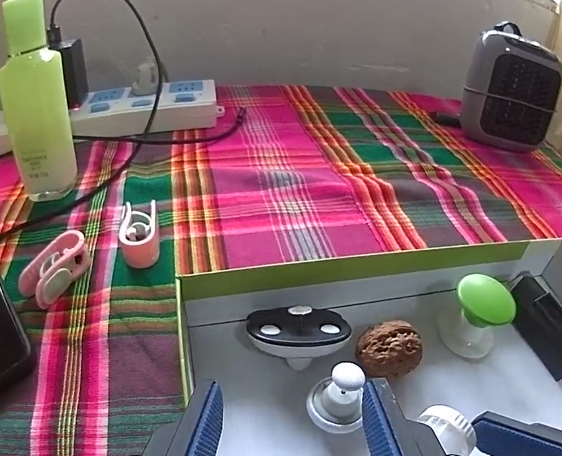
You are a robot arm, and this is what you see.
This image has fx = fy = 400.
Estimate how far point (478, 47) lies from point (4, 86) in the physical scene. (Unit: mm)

424 mm

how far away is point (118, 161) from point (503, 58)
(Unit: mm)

378 mm

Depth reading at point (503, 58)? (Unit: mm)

340 mm

